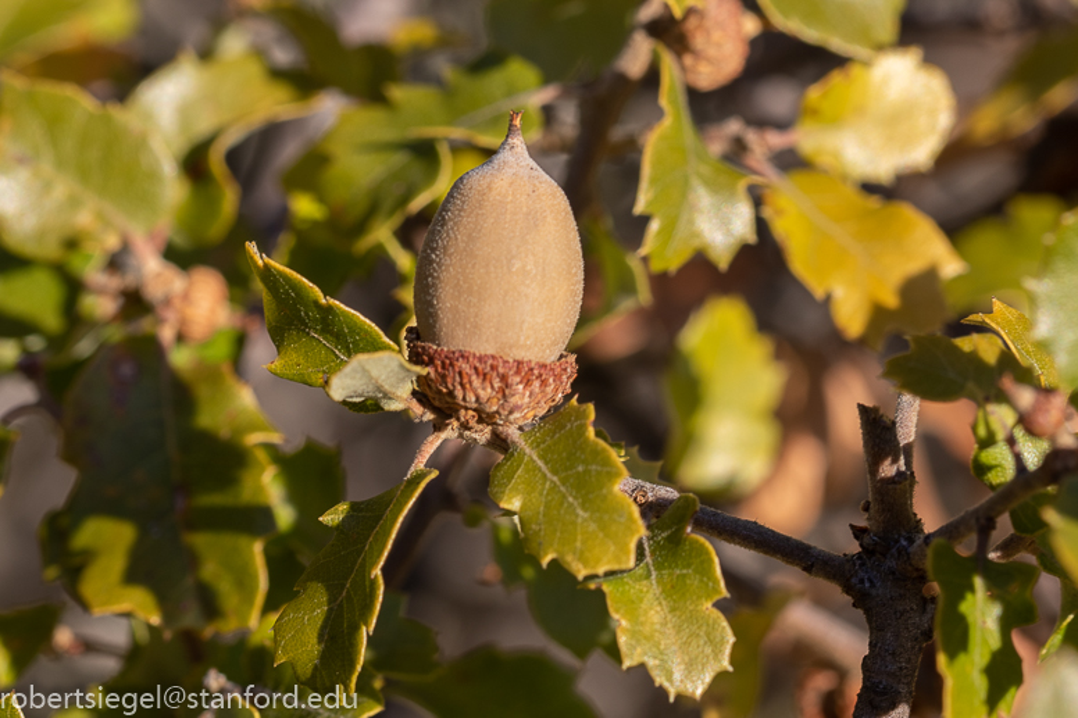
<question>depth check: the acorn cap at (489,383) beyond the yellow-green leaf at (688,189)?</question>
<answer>Nope</answer>
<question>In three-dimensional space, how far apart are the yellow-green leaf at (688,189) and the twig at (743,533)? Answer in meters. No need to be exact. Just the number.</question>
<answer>0.04</answer>
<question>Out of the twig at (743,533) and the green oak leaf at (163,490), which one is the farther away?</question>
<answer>green oak leaf</answer>
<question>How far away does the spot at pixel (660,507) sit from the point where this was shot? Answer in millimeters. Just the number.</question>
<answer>98</answer>
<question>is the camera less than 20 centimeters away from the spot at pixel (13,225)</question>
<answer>Yep</answer>
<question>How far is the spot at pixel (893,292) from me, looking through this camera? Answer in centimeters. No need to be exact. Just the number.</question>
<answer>13</answer>
